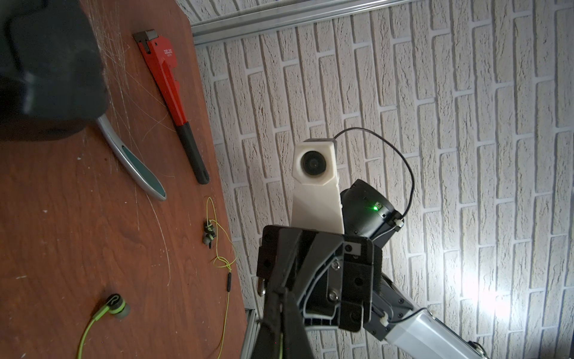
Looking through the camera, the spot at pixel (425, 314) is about 0.273 metres away.
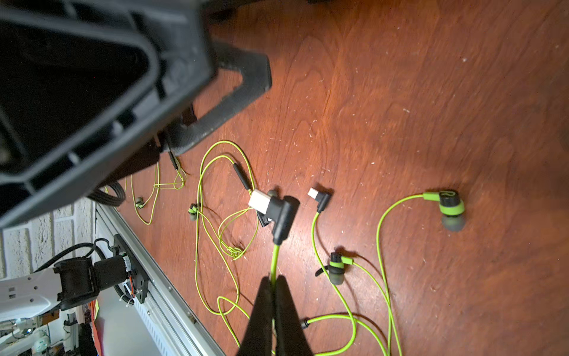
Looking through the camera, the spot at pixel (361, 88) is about 0.164 metres away.
